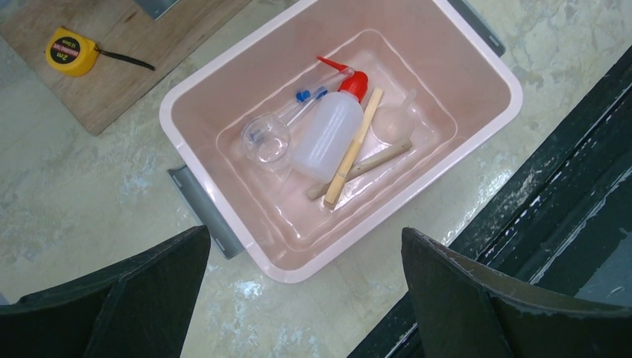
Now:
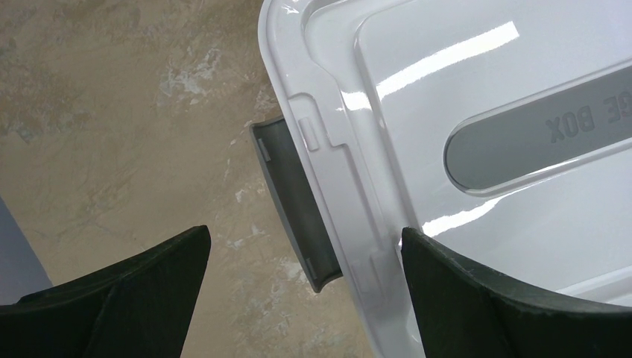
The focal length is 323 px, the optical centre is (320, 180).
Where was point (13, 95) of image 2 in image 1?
[18, 230]
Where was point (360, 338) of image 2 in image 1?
[316, 326]
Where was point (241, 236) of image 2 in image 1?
hidden
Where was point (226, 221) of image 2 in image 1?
hidden
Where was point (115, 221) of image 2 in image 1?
hidden
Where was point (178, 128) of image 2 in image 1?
[138, 213]
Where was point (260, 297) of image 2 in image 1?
[229, 320]
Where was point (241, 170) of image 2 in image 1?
[188, 227]
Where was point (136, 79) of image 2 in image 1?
[102, 191]
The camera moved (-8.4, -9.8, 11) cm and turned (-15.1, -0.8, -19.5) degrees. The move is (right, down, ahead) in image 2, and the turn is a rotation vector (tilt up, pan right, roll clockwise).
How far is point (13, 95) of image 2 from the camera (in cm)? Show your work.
Same point in image 1: (18, 230)
Lens distortion: small
With the camera's turn undone = (18, 230) rotated by (15.1, 0.8, 19.5) degrees = (31, 40)
Disparity in y = 40 - 95 = -55 px
Pixels from centre = 40 - 180 = -140 px
Depth = (focal length * move down - pixels from centre * move ahead) / disparity = (323 * (-9.8) - (-140) * 11) / (-55) = (-3165.4 - (-1540)) / (-55) = -1625.4 / (-55) = 29.6 cm
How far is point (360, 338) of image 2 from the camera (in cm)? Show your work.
Same point in image 1: (316, 326)
Lens distortion: small
With the camera's turn undone = (316, 326) rotated by (15.1, 0.8, 19.5) degrees = (289, 226)
Disparity in y = 226 - 338 = -112 px
Pixels from centre = 226 - 180 = 46 px
Depth = (focal length * move down - pixels from centre * move ahead) / disparity = (323 * (-9.8) - 46 * 11) / (-112) = (-3165.4 - 506) / (-112) = -3671.4 / (-112) = 32.8 cm
